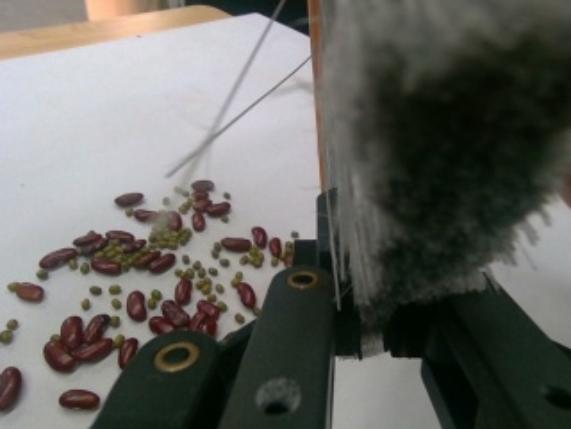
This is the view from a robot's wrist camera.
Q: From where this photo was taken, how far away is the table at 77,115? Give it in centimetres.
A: Around 32.1 cm.
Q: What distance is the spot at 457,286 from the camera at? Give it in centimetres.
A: I'd estimate 6.9 cm.
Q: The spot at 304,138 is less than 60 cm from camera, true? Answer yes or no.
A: Yes.
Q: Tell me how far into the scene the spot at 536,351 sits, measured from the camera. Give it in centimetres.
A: 5.5 cm from the camera.
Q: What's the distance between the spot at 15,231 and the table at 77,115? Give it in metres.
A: About 0.127 m.
